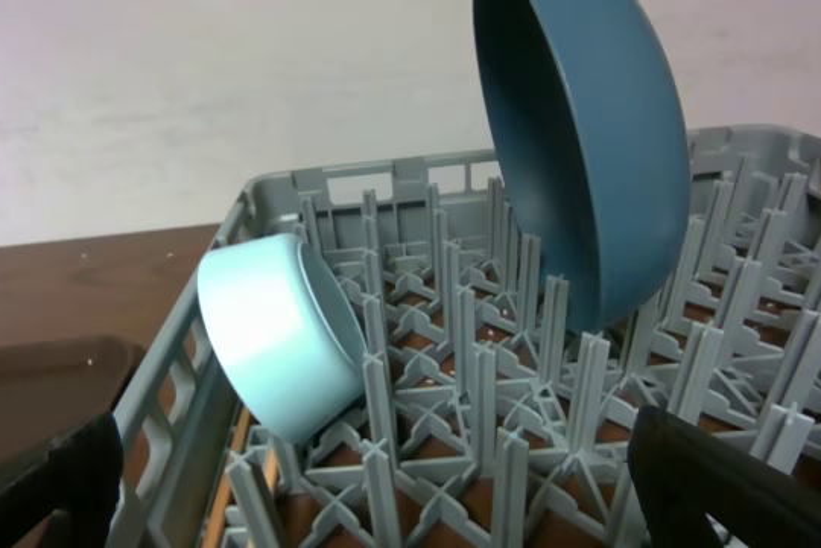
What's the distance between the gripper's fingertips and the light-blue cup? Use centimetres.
13.8

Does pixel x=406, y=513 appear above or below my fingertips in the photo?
below

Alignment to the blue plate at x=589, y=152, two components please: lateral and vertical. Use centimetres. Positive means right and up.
7.3, 3.7

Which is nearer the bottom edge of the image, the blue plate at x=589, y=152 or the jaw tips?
the jaw tips

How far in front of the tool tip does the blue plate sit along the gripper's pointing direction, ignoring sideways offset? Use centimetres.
10.3

